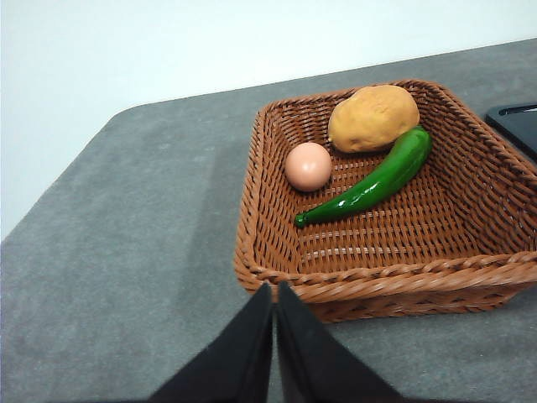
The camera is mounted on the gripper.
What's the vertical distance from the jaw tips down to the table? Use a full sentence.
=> The tool tip's height over the table is 11.7 centimetres.
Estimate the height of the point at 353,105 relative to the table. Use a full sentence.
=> The point at 353,105 is 7.0 centimetres above the table.
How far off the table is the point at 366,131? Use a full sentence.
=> Relative to the table, the height of the point at 366,131 is 5.0 centimetres.
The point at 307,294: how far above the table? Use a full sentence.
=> The point at 307,294 is 6.1 centimetres above the table.
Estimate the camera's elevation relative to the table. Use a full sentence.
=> The lens's height over the table is 20.9 centimetres.
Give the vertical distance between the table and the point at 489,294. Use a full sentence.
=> The point at 489,294 is 2.1 centimetres above the table.
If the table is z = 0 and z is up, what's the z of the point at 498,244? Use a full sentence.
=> Measured up from the table, the point at 498,244 is at 2.1 centimetres.
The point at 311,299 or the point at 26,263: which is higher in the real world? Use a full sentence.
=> Of the point at 311,299 and the point at 26,263, the point at 311,299 is higher.
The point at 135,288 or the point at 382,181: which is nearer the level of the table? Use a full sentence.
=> Of the point at 135,288 and the point at 382,181, the point at 135,288 is lower.
